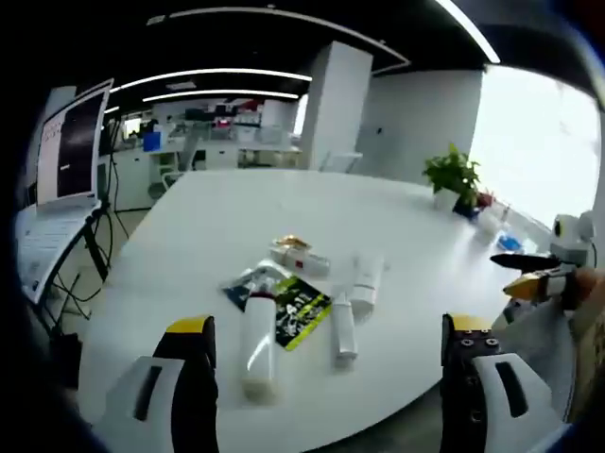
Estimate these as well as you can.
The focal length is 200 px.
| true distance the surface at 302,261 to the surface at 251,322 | 0.168 m |
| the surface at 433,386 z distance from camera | 0.180 m |
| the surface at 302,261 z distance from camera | 0.364 m |
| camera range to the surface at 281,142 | 3.011 m |
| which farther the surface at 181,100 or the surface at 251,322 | the surface at 181,100 |
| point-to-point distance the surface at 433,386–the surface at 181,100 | 6.740 m |
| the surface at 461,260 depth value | 0.505 m |
